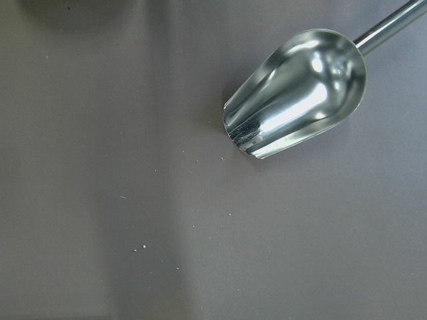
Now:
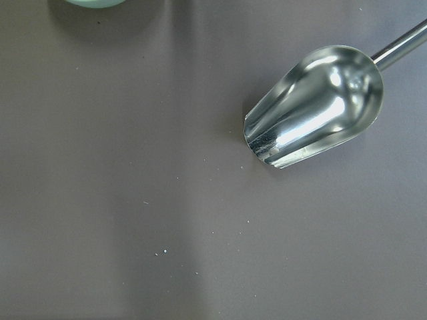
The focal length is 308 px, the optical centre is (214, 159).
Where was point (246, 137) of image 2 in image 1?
[226, 126]
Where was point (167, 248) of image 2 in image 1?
[146, 243]
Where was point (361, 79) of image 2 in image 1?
[344, 64]
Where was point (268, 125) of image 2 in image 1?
[249, 113]
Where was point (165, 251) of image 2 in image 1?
[144, 246]
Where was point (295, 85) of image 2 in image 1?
[276, 70]
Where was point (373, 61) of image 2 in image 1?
[355, 45]
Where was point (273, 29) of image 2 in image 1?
[252, 13]
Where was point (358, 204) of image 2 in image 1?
[342, 194]
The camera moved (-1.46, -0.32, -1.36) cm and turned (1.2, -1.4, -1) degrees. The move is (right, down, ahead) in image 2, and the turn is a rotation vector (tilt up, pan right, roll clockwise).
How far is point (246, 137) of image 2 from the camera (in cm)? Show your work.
In image 1: (226, 126)
Lens distortion: small
With the camera's turn undone = (226, 126) rotated by (-1.2, 1.4, 1) degrees = (234, 133)
Parallax in x = 234 − 246 = -12 px
Pixels from centre = 234 − 214 = 20 px
Depth = (focal length × move right − pixels from centre × move ahead) / parallax = (308 × (-1.46) − 20 × (-1.36)) / (-12) = (-449.68 − (-27.2)) / (-12) = -422.48 / (-12) = 35.2 cm
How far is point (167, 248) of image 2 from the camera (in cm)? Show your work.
In image 1: (146, 243)
Lens distortion: small
With the camera's turn undone = (146, 243) rotated by (-1.2, 1.4, 1) degrees = (152, 248)
Parallax in x = 152 − 167 = -15 px
Pixels from centre = 152 − 214 = -62 px
Depth = (focal length × move right − pixels from centre × move ahead) / parallax = (308 × (-1.46) − (-62) × (-1.36)) / (-15) = (-449.68 − 84.32) / (-15) = -534 / (-15) = 35.6 cm
